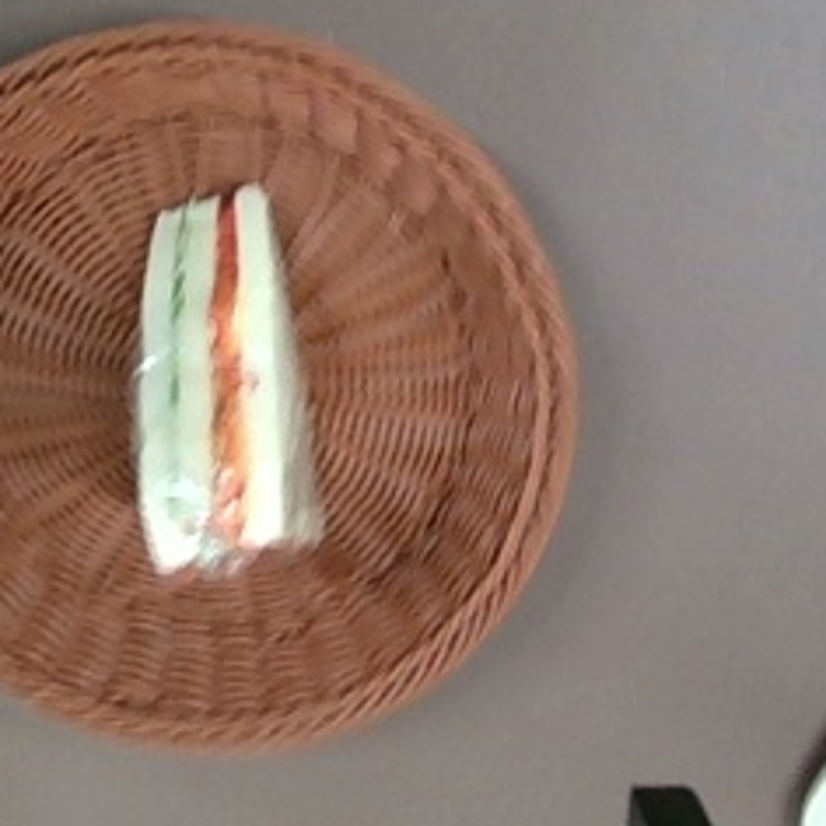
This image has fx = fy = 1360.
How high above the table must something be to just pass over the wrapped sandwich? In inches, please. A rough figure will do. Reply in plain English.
Measured up from the table, the highest point of the wrapped sandwich is at 5 inches.
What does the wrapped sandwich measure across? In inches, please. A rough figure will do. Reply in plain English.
From the image, the width of the wrapped sandwich is estimated at 2 inches.
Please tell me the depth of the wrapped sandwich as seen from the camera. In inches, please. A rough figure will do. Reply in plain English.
From the lens, the wrapped sandwich is about 18 inches away.
